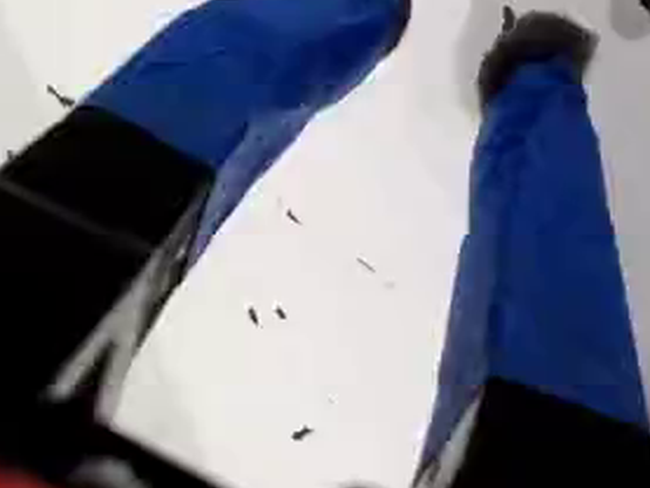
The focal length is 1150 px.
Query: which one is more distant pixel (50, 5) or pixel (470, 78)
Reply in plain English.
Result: Farther: pixel (50, 5)
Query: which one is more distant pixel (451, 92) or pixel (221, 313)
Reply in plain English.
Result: Farther: pixel (221, 313)
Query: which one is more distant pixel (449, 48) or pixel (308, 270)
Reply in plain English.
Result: Farther: pixel (308, 270)
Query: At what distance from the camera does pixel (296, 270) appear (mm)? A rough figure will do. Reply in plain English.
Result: I'd estimate 258 mm.
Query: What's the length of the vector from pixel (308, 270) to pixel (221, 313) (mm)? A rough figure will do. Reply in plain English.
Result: Approximately 36 mm.
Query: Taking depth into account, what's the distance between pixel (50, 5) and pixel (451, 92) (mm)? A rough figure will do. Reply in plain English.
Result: Straight line: 130 mm.
